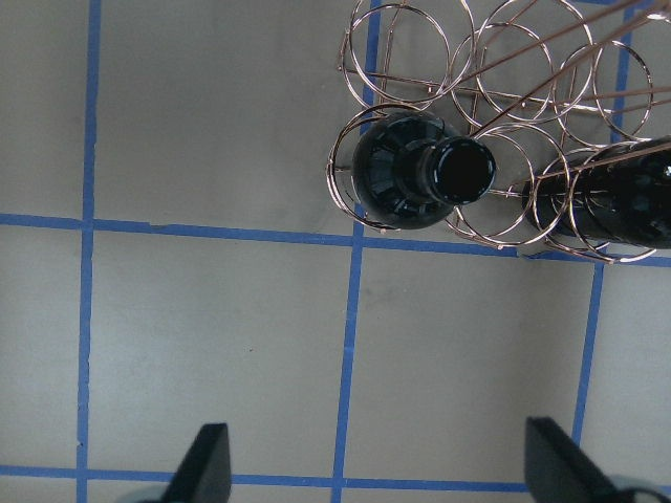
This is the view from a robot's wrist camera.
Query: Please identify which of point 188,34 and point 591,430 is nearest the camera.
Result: point 188,34
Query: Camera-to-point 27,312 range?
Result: 17.3 in
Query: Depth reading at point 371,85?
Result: 15.9 in
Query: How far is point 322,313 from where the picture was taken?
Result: 18.0 in
